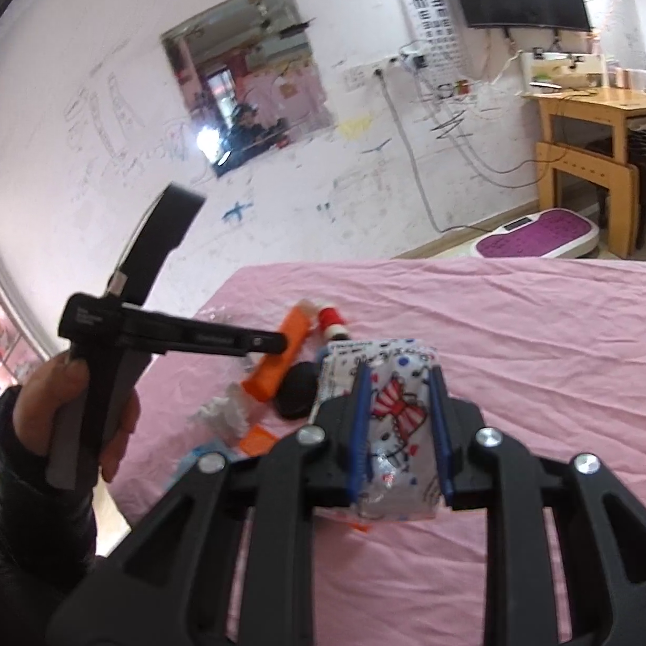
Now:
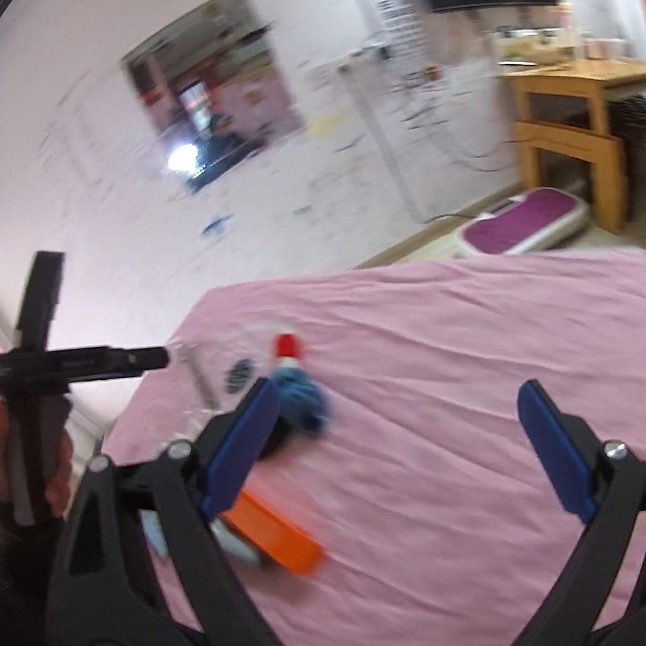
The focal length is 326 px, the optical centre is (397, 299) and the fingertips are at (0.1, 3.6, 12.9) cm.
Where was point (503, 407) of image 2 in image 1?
[545, 381]
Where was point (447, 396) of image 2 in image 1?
[496, 370]
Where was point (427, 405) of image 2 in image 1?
[477, 377]
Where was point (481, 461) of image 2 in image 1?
[528, 425]
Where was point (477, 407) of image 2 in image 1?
[522, 380]
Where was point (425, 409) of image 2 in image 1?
[475, 380]
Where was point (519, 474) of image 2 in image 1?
[561, 436]
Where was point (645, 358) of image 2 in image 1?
out of view
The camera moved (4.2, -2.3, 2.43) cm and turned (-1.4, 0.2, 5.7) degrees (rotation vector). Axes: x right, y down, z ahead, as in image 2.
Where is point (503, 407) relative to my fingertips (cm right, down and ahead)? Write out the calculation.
Same point in image 1: (545, 381)
Lens distortion: significant, but it mostly cancels in the depth
Corrected for the turn = (545, 381) rotated by (1.4, -0.2, -5.7) degrees = (550, 358)
Disparity in y = 358 - 407 = -49 px
Pixels from centre = 358 - 299 = 59 px
Depth = (focal length · move down - pixels from centre · move ahead) / disparity = (326 · (-2.3) - 59 · 2.43) / (-49) = (-749.8 - 143.37) / (-49) = -893.17 / (-49) = 18.2 cm
Right of the camera ≈ 6.4 cm
Down from the camera ≈ 6.6 cm
From the fingertips = (right, down, depth) - fingertips = (6.4, 6.6, 18.2) - (0.1, 3.6, 12.9) = (6.3, 3.0, 5.3) cm
If I closed now, would that point be between the fingertips? no
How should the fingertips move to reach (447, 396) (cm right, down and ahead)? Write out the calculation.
Same point in image 1: (496, 370)
Lens distortion: too large to triangulate
Depth ≈ 19.5 cm
Right of the camera ≈ 3.1 cm
Down from the camera ≈ 6.0 cm
From the fingertips = (right, down, depth) - fingertips = (3.1, 6.0, 19.5) - (0.1, 3.6, 12.9) = (3.0, 2.4, 6.6) cm
If I closed now, would that point be between the fingertips? no
